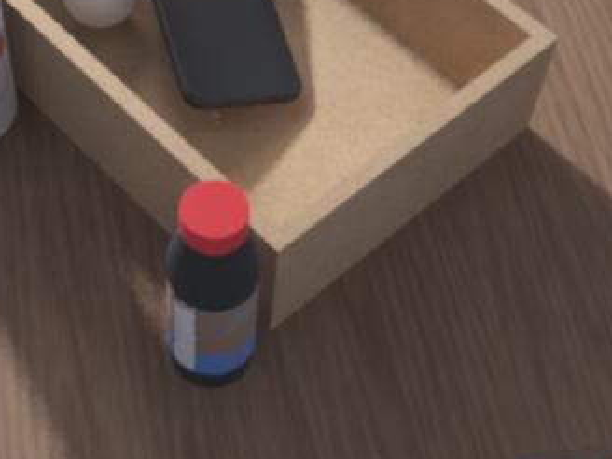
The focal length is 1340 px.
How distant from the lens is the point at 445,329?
69.0 cm

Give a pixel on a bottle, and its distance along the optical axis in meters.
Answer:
(213, 286), 0.585 meters

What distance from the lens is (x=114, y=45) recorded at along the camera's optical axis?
2.544 feet

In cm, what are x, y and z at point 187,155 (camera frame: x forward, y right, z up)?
(64.6, -5.7, 3.6)

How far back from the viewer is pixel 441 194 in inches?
28.99

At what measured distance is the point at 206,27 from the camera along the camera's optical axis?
747mm

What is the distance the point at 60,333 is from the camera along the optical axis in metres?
0.673

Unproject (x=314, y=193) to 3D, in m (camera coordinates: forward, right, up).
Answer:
(0.728, 0.004, 0.020)

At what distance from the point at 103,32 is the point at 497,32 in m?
0.227

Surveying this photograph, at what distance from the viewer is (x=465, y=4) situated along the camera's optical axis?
73.1cm

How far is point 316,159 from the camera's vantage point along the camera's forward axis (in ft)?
2.429

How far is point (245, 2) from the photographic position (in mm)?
766
